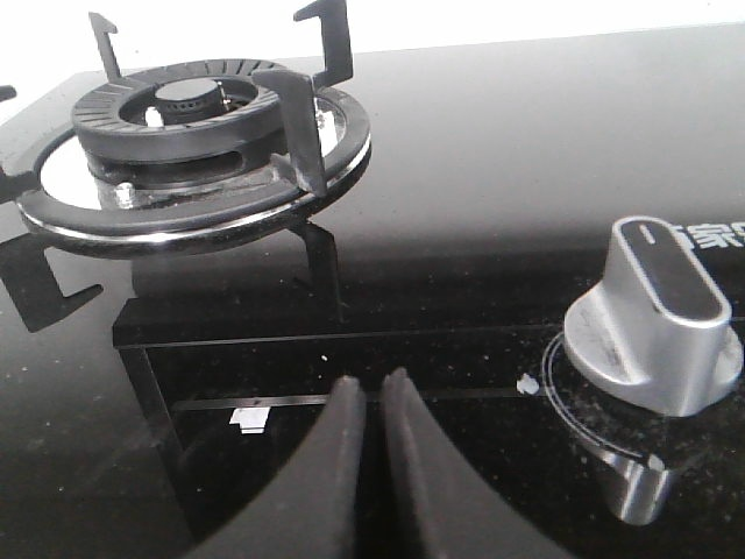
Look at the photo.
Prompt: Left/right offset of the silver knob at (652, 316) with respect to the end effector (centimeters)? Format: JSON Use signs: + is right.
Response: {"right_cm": 6.6}

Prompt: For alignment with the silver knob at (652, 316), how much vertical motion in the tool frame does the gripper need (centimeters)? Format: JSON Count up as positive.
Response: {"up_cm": 1.1}

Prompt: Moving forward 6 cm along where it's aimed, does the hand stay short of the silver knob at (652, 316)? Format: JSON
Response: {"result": false}

